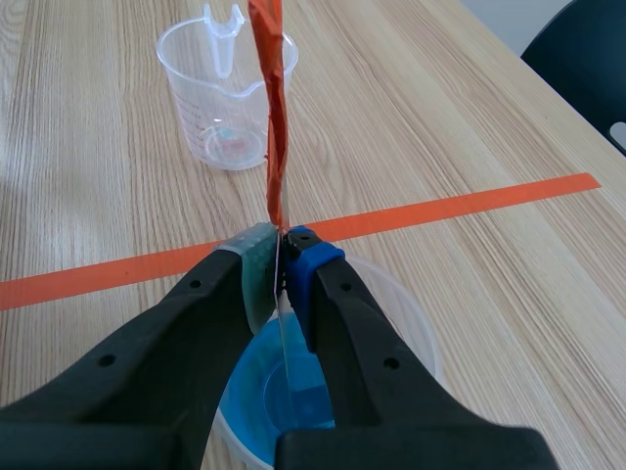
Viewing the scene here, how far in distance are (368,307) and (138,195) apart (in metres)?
0.256

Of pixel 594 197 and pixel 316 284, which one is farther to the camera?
pixel 594 197

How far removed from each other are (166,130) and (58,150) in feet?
0.276

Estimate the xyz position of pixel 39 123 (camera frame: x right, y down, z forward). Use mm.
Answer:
(-233, -91, 314)

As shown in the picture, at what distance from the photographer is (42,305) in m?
0.231

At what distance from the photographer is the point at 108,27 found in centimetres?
40.7

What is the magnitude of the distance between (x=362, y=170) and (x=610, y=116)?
44.1 cm

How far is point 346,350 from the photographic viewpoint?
74 millimetres

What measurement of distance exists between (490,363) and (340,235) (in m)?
0.133

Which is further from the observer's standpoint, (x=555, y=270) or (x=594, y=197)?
(x=594, y=197)

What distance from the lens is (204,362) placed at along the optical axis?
88 mm

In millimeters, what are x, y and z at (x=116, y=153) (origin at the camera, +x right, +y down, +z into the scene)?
(-164, -64, 307)

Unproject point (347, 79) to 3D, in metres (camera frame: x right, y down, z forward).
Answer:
(0.030, -0.163, 0.407)

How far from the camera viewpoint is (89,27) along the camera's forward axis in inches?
15.86

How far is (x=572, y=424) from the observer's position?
23.0 cm

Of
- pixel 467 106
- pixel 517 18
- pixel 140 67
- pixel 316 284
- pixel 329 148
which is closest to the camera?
pixel 316 284

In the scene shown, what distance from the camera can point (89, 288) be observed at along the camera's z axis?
0.240 metres

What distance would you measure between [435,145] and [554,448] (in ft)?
0.835

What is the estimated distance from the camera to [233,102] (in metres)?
0.239

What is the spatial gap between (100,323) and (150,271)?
0.043m

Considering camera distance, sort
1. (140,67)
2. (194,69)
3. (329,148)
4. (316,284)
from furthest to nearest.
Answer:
(140,67), (329,148), (194,69), (316,284)

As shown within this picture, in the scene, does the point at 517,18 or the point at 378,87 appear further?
the point at 517,18

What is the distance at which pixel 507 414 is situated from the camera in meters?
0.228
